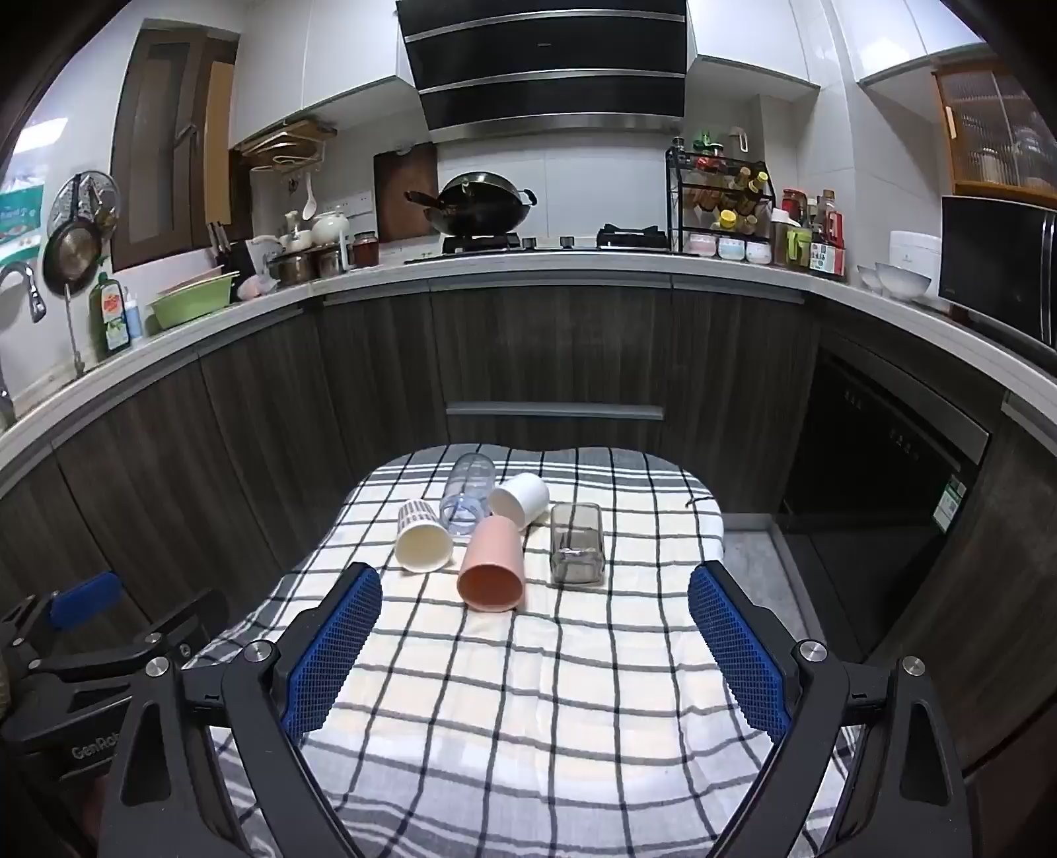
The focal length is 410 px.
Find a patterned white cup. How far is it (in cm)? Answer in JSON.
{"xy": [423, 538], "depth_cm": 48.6}
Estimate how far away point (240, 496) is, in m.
0.787
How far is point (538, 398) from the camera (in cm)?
107.6
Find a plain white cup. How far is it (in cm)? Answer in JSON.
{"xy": [522, 499], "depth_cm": 53.5}
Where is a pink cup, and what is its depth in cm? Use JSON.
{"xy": [493, 561], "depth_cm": 41.3}
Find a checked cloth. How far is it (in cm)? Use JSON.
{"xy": [529, 693], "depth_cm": 34.3}
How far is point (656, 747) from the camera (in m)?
0.280
